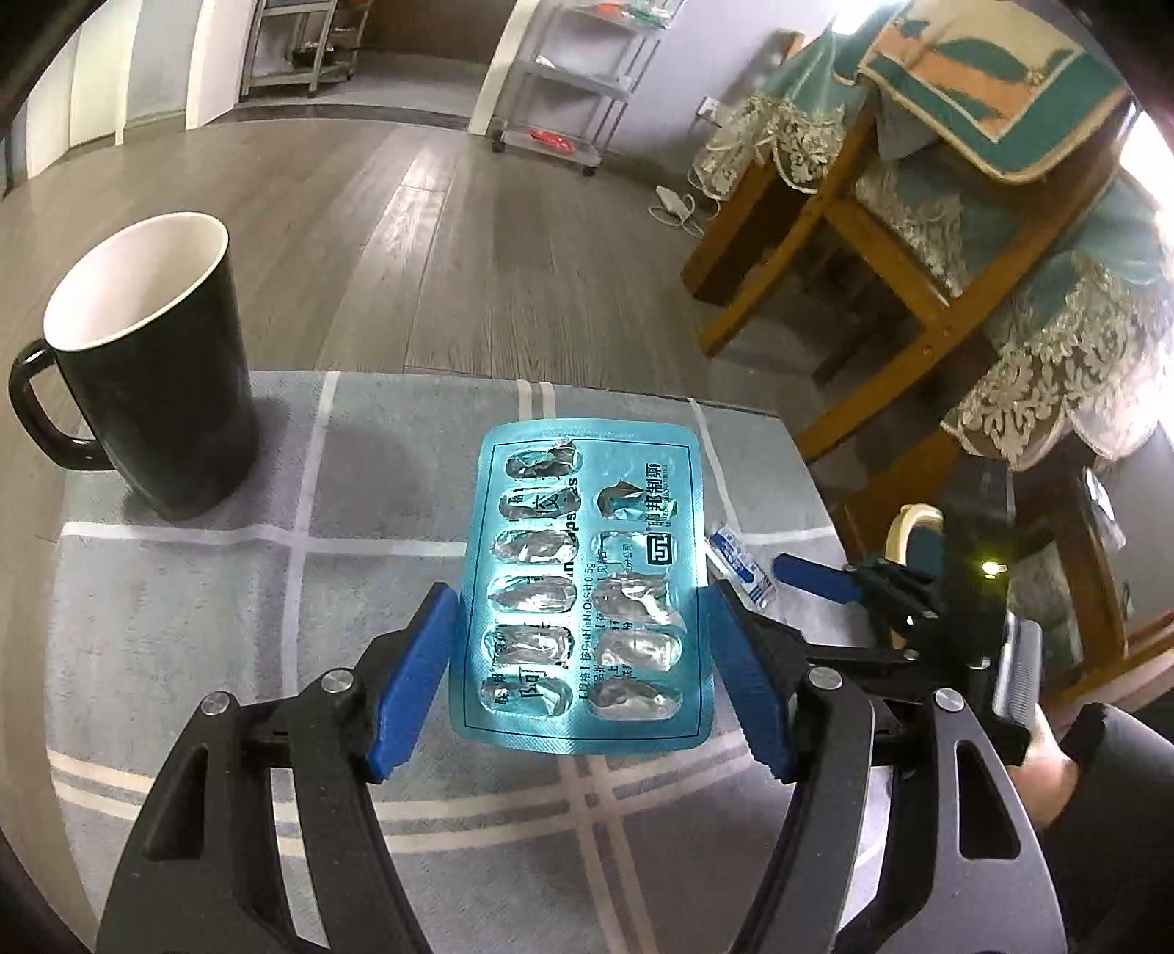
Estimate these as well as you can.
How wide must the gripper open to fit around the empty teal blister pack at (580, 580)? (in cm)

About 6.6 centimetres

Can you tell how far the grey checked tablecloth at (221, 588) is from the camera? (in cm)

About 14.5 centimetres

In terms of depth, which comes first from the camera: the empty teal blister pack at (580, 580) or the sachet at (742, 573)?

The empty teal blister pack

